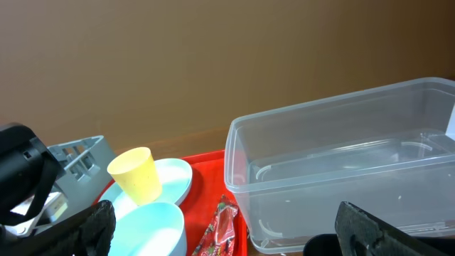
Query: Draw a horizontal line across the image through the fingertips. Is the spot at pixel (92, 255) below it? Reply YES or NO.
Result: YES
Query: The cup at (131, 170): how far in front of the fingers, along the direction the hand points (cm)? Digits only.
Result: 23.1
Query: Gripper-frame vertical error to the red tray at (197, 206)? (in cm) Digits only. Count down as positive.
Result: 20.2
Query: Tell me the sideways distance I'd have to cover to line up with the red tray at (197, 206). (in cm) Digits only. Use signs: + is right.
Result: -4.6
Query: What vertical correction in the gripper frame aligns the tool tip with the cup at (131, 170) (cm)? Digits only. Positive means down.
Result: 14.3
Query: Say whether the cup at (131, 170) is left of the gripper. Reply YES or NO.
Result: YES
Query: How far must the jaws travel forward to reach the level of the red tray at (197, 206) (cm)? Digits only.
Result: 21.6
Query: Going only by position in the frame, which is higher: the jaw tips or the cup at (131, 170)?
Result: the cup at (131, 170)
